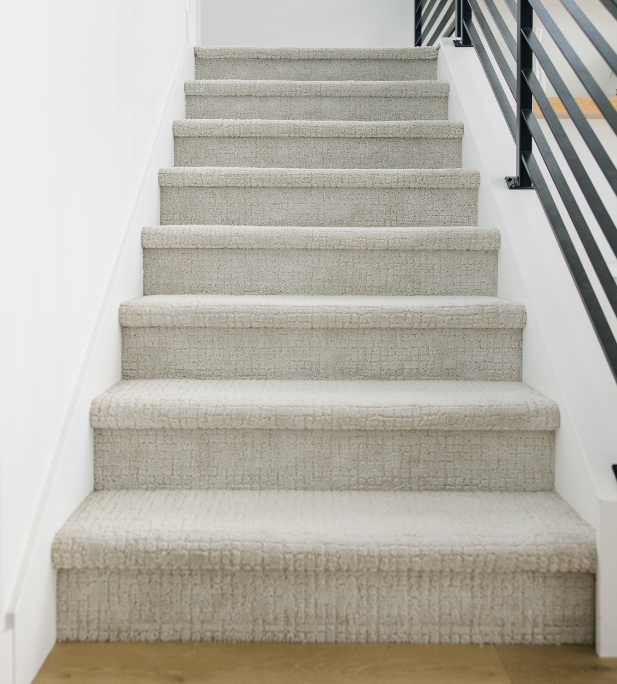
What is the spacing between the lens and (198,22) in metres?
2.38

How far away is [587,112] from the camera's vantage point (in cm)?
276

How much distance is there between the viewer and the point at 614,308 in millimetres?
869

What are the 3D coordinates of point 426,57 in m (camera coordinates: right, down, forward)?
(0.46, -1.10, 2.01)

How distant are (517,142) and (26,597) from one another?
4.55 feet

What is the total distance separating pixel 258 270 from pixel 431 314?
1.48 feet

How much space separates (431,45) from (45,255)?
2151 millimetres

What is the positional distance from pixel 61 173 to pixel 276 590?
77 centimetres

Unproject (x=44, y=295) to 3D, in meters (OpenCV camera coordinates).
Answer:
(-0.41, -0.07, 0.81)

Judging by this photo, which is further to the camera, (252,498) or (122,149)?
(122,149)

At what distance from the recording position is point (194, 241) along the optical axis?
130 centimetres

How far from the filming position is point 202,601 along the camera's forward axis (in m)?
0.83

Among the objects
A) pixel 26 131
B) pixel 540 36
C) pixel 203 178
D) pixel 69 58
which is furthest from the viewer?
pixel 540 36

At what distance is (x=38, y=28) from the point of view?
0.78 m

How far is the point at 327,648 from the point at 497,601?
28cm

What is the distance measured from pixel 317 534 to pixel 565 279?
0.74 m

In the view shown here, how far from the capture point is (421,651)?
2.64 feet

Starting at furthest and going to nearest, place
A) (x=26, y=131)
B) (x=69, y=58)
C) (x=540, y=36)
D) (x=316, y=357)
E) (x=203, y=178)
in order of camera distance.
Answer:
(x=540, y=36) > (x=203, y=178) > (x=316, y=357) > (x=69, y=58) > (x=26, y=131)

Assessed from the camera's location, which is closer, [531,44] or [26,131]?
[26,131]

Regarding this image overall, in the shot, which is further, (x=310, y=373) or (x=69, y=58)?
(x=310, y=373)

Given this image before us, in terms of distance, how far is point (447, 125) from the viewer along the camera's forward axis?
5.37 feet

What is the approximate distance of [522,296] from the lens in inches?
45.0

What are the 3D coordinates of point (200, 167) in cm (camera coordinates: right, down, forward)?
(-31, -50, 151)
